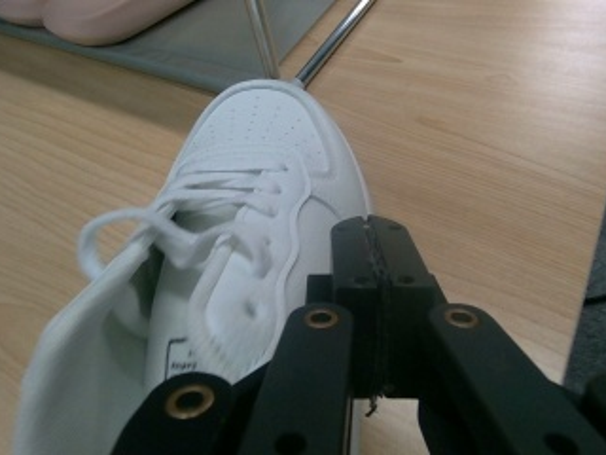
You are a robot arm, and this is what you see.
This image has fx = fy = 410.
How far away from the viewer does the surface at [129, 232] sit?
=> 25.5 centimetres
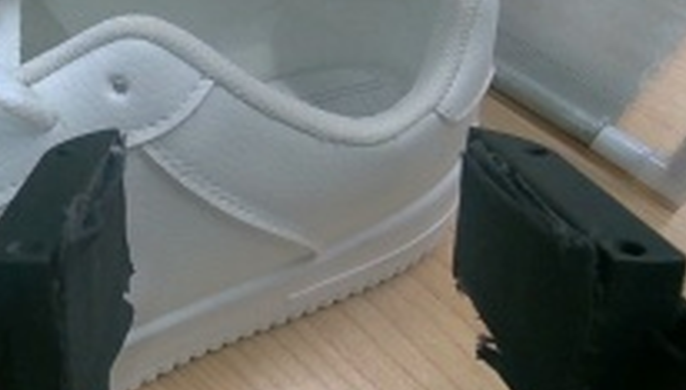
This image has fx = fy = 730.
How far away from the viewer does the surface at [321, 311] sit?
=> 22.1 centimetres
